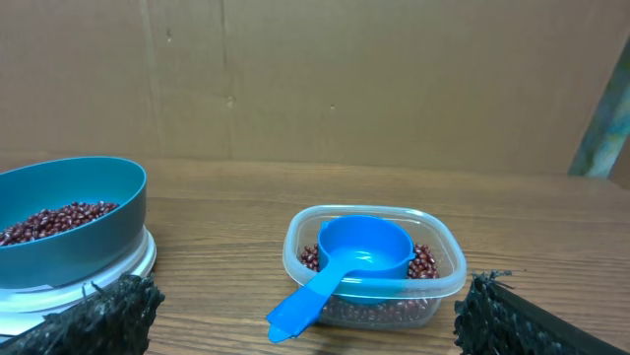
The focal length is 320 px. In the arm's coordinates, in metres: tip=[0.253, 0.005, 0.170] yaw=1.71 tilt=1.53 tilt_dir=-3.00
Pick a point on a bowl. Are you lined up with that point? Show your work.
Bowl: pixel (51, 261)
Spot straight below the gripper: below the picture
Offset right in the picture ≈ -0.204 m
Offset up in the picture ≈ 0.122 m
Picture right, in the arm's axes = (cos(yaw), sin(yaw)) = (cos(1.71), sin(1.71)) = (-0.139, 0.990)
Picture up, in the arm's axes = (-sin(yaw), cos(yaw)) = (-0.990, -0.139)
Move = offset right × picture right + offset up × picture up = -0.204 × (-0.139, 0.990) + 0.122 × (-0.990, -0.139) = (-0.092, -0.219) m
Target = tip + move = (0.253, 0.005) + (-0.092, -0.219) = (0.161, -0.214) m
Length of the move = √((-0.092)² + (-0.219)²) = 0.238 m
Lined up (within 0.02 m)? 0.238 ≥ 0.02, so no
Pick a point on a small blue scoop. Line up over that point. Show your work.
Small blue scoop: pixel (366, 246)
Spot straight below the gripper: below the picture
Offset right in the picture ≈ 0.060 m
Offset up in the picture ≈ 0.198 m
Picture right, in the arm's axes = (cos(yaw), sin(yaw)) = (cos(1.71), sin(1.71)) = (-0.139, 0.990)
Picture up, in the arm's axes = (-sin(yaw), cos(yaw)) = (-0.990, -0.139)
Move = offset right × picture right + offset up × picture up = 0.060 × (-0.139, 0.990) + 0.198 × (-0.990, -0.139) = (-0.204, 0.032) m
Target = tip + move = (0.253, 0.005) + (-0.204, 0.032) = (0.049, 0.037) m
Length of the move = √((-0.204)² + 0.032²) = 0.206 m
Lined up before moving (within 0.02 m)? 0.206 ≥ 0.02, so no
